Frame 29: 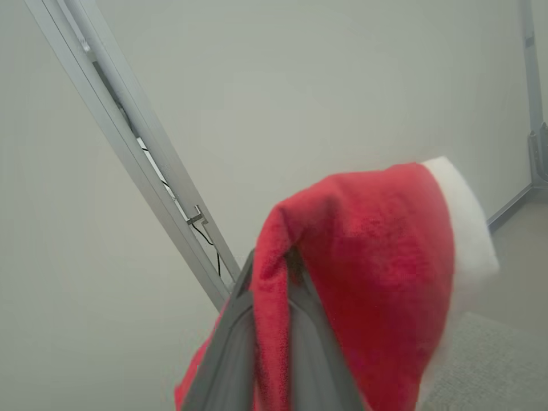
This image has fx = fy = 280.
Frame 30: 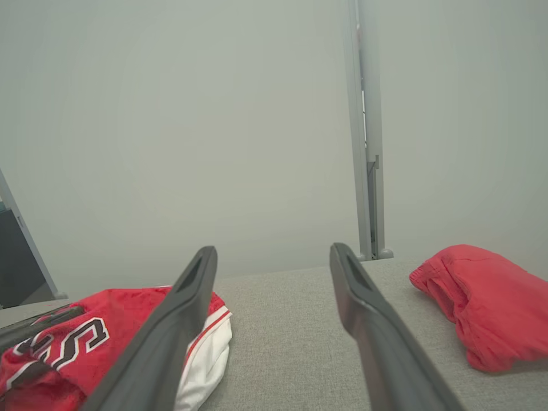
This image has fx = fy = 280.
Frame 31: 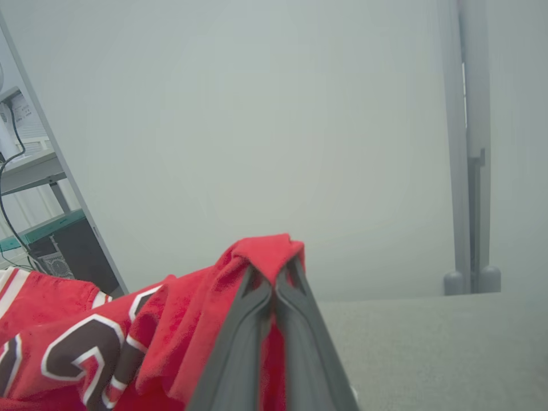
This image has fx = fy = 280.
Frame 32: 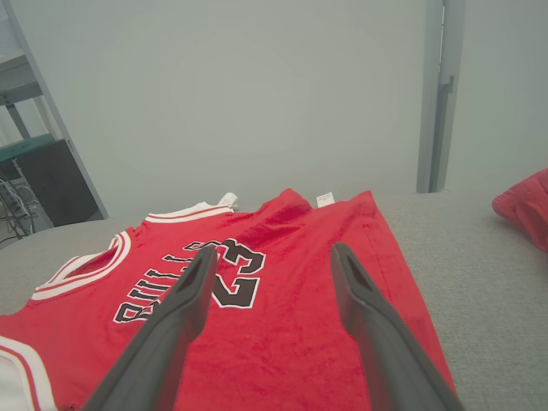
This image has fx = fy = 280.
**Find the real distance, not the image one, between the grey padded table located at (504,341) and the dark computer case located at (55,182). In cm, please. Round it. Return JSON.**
{"estimate_cm": 185}

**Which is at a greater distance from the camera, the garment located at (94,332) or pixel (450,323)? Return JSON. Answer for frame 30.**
{"estimate": "pixel (450,323)"}

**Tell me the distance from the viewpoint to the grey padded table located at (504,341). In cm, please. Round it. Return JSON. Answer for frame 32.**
{"estimate_cm": 19}

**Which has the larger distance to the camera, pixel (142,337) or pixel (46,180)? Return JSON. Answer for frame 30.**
{"estimate": "pixel (46,180)"}

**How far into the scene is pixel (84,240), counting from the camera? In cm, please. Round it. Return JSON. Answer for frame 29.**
{"estimate_cm": 37}

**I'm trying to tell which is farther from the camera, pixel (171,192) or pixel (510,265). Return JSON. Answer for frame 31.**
{"estimate": "pixel (171,192)"}

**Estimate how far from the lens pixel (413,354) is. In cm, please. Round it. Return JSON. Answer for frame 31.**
{"estimate_cm": 28}

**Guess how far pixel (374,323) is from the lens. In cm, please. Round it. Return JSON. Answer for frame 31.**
{"estimate_cm": 35}

